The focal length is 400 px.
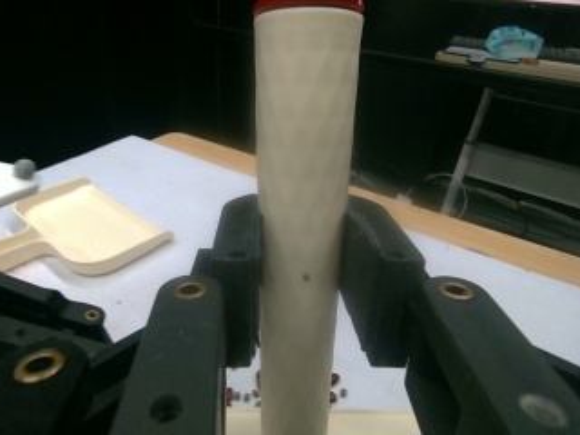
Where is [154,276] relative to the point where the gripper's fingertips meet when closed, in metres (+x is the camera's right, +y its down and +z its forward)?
(-0.131, 0.050, 0.255)

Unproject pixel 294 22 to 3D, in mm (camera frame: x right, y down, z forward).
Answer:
(1, -39, 78)

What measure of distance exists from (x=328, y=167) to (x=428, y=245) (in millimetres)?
393

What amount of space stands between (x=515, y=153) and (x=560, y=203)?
32.3cm

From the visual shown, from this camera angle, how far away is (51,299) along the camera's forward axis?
0.462 feet

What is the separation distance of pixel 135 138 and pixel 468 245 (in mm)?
519

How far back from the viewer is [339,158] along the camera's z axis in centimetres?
8.8

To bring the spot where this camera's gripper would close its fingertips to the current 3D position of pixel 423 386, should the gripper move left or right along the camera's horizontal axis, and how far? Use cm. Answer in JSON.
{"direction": "right", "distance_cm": 2.2}

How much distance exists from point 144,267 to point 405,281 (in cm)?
34.5

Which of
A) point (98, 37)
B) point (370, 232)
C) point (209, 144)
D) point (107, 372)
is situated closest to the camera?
point (107, 372)

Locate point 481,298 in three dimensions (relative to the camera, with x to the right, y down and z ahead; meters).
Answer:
(0.034, 0.014, 0.072)

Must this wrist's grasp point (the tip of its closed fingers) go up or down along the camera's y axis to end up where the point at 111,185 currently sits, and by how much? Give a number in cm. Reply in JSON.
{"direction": "up", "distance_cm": 4.8}

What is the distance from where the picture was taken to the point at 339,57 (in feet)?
0.268

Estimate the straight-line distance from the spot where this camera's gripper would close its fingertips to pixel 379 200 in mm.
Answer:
467

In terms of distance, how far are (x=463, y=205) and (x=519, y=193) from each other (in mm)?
237

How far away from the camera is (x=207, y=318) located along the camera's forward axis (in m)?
0.064

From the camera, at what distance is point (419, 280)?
0.255ft

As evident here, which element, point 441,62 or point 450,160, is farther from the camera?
point 450,160

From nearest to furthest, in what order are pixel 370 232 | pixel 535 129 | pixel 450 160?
pixel 370 232 < pixel 535 129 < pixel 450 160

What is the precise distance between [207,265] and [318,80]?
44 mm

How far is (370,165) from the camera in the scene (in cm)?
192.1

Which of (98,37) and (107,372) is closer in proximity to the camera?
(107,372)

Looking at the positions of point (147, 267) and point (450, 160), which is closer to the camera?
point (147, 267)

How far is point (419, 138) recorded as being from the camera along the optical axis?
171.6 cm

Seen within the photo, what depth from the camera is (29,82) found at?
89.8cm

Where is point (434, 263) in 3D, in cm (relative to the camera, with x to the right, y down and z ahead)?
(15.1, 4.9, 42.3)

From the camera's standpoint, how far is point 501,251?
0.480 meters
